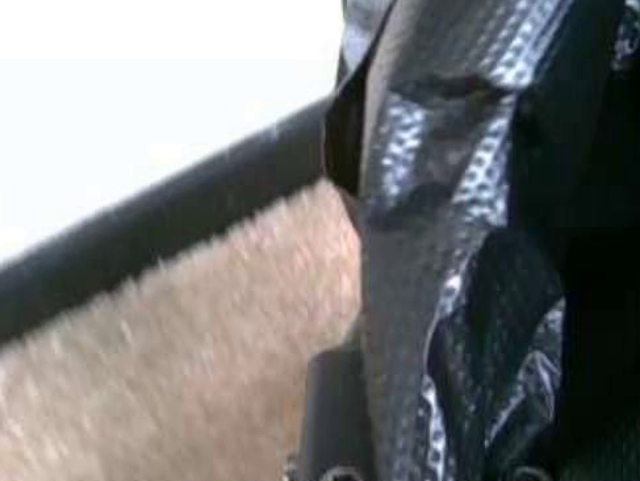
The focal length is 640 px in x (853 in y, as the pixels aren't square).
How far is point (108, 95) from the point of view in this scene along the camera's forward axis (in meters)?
0.321

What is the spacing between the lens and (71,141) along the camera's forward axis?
1.068 ft

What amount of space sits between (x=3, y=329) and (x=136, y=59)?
0.149m

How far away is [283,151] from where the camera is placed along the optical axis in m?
0.415

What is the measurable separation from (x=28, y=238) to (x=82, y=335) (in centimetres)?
6.2

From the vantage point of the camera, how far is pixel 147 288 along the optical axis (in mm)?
407

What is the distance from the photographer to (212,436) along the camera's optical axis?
36.8cm

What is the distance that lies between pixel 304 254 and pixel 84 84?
16.4 centimetres

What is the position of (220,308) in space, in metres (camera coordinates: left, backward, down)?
(0.062, -0.405, 0.032)

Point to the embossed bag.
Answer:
(444, 375)

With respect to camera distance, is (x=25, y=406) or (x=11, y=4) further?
(x=25, y=406)

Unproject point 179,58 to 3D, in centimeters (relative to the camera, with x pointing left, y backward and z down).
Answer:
(7.0, -33.1, -6.7)

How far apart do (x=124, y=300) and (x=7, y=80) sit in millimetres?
140

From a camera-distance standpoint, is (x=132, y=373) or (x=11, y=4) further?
(x=132, y=373)

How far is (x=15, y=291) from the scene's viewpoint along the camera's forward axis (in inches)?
14.29

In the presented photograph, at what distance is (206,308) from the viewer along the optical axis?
0.404 meters

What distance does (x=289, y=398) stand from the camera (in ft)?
1.248
